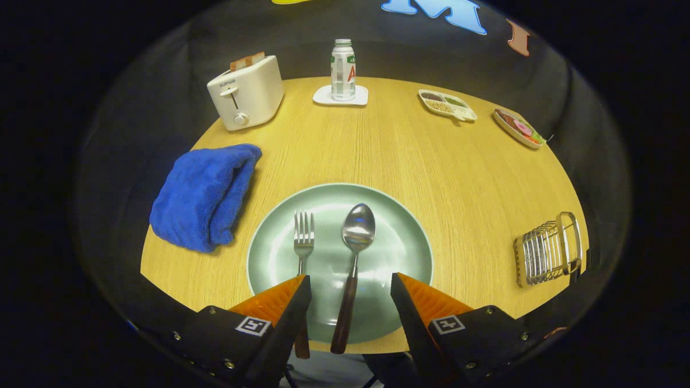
Estimate depth: the silver fork.
0.202 m.

